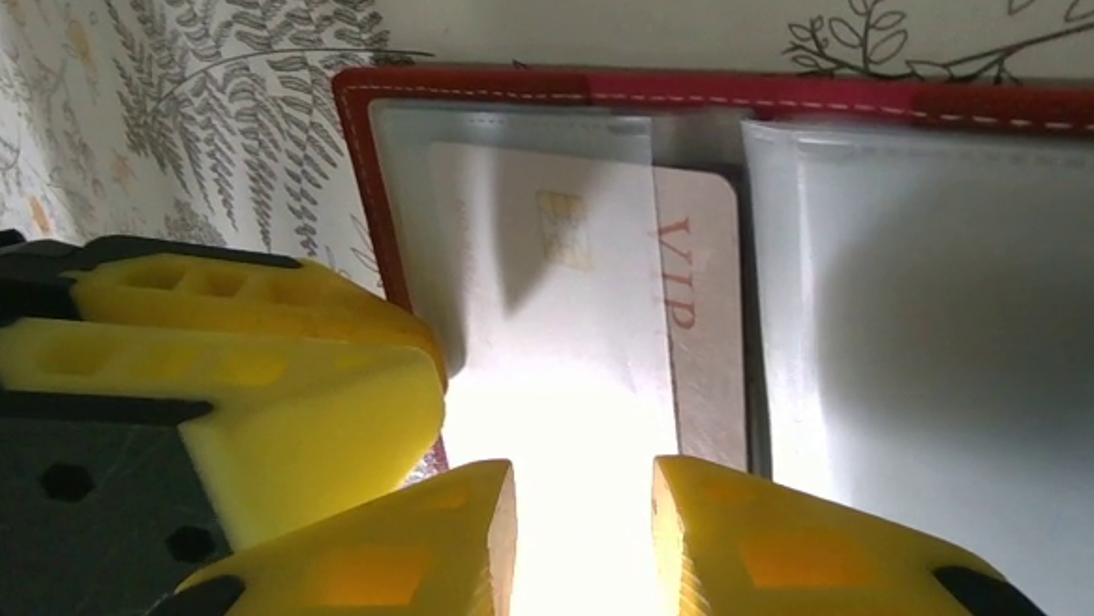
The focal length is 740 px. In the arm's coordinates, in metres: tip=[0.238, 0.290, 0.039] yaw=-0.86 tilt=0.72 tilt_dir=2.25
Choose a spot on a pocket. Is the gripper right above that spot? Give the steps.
Pocket: at (571, 308)
Going straight down, the gripper lands at: (672, 415)
Gap right in the picture ~ -0.019 m
Gap up in the picture ~ 0.011 m
Picture right, in the arm's axes = (cos(yaw), sin(yaw)) = (cos(-0.86), sin(-0.86)) = (0.652, -0.758)
Picture up, in the arm's axes = (-sin(yaw), cos(yaw)) = (0.758, 0.652)
Move = gap right * picture right + gap up * picture up = -0.019 * (0.652, -0.758) + 0.011 * (0.758, 0.652) = (-0.004, 0.022) m
Target = tip + move = (0.238, 0.290) + (-0.004, 0.022) = (0.234, 0.312) m
Distance to move = sqrt((-0.004)**2 + 0.022**2) = 0.022 m
Lined up (within 0.02 m)? 0.022 >= 0.02, so no
